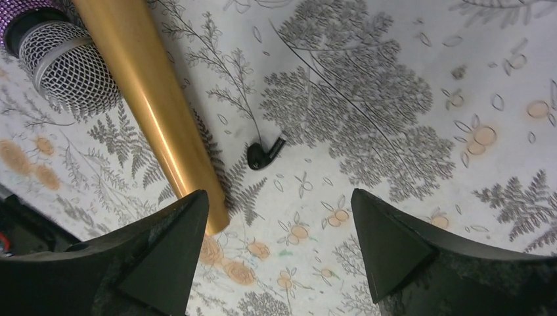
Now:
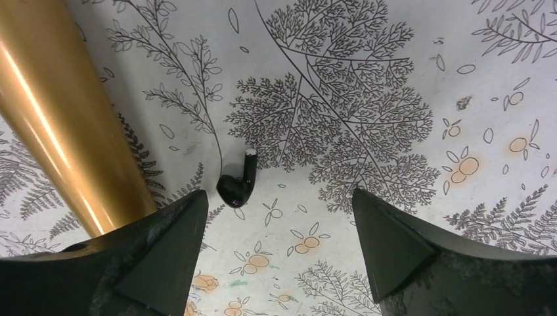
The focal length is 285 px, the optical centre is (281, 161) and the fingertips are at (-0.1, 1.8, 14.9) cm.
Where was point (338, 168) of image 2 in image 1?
[352, 143]
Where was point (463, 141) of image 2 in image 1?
[470, 110]
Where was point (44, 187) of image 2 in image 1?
[154, 165]
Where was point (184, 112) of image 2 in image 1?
[232, 104]
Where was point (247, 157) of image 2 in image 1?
[278, 139]
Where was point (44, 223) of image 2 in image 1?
[155, 192]
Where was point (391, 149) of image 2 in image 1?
[398, 123]
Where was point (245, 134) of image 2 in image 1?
[275, 118]
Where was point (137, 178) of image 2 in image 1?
[205, 157]
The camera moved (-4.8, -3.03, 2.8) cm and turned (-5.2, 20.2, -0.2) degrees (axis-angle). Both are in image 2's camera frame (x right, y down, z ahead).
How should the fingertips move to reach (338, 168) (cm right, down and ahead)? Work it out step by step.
In image 1: (352, 143)
Lens distortion: small
With the camera's turn undone = (352, 143) rotated by (5.2, -20.2, 0.2) degrees = (250, 117)
Shift in x = 250 − 338 = -88 px
Pixels from centre = 250 − 281 = -31 px
Depth = (focal length × move right − pixels from centre × move ahead) / shift = (285 × (-4.8) − (-31) × 2.8) / (-88) = (-1368 − (-86.8)) / (-88) = -1281.2 / (-88) = 14.6 cm
Right of the camera = (x − centre x) × depth / focal length = (338 − 281) × 14.6 / 285 = 2.9 cm
Down from the camera = (y − centre y) × depth / focal length = (168 − 161) × 14.6 / 285 = 0.4 cm
From the fingertips = (right, down, depth) − fingertips = (2.9, 0.4, 14.6) − (-0.1, 1.8, 14.9) = (3.0, -1.4, -0.3) cm
Is that point where the fingertips would close? maybe
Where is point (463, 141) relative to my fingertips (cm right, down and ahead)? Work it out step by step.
In image 1: (470, 110)
Lens distortion: small
With the camera's turn undone = (470, 110) rotated by (5.2, -20.2, 0.2) degrees = (351, 92)
Shift in x = 351 − 463 = -112 px
Pixels from centre = 351 − 281 = 70 px
Depth = (focal length × move right − pixels from centre × move ahead) / shift = (285 × (-4.8) − 70 × 2.8) / (-112) = (-1368 − 196) / (-112) = -1564 / (-112) = 14.0 cm
Right of the camera ≈ 9.1 cm
Down from the camera ≈ -1.0 cm
From the fingertips = (right, down, depth) − fingertips = (9.1, -1.0, 14.0) − (-0.1, 1.8, 14.9) = (9.2, -2.8, -0.9) cm
Is that point where the fingertips would close? no
